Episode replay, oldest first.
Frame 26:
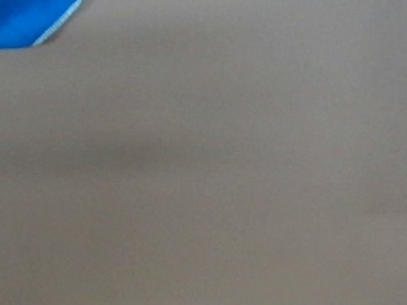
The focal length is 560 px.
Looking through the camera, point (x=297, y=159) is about 58.0 cm away.
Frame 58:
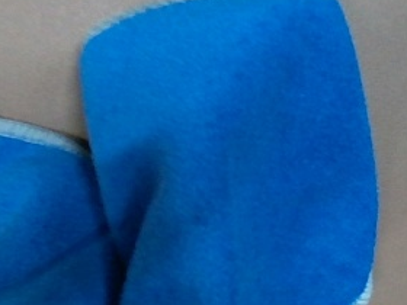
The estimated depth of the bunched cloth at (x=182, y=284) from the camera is 16.5 cm.
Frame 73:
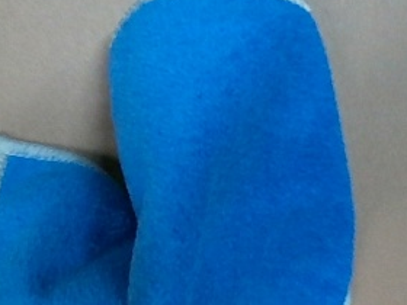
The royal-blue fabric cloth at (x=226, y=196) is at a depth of 17.8 cm.
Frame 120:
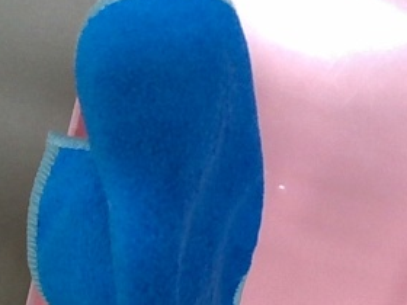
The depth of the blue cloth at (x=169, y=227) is 16.3 cm.
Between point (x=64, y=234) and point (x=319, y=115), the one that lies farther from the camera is point (x=319, y=115).
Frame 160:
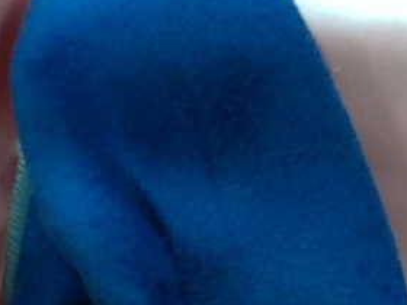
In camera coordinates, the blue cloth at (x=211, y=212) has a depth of 13.6 cm.
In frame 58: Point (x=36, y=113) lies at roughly 19.9 cm from the camera.
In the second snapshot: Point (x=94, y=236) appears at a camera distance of 19.1 cm.
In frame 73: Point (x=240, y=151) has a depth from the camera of 18.0 cm.
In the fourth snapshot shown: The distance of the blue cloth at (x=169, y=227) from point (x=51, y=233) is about 5.0 cm.
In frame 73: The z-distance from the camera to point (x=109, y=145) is 20.8 cm.
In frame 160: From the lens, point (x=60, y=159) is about 13.2 cm away.
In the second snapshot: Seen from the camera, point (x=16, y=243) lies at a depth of 18.3 cm.
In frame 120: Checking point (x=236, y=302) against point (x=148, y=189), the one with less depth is point (x=148, y=189).
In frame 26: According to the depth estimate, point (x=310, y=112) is 56.4 cm from the camera.
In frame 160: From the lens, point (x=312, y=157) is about 13.5 cm away.
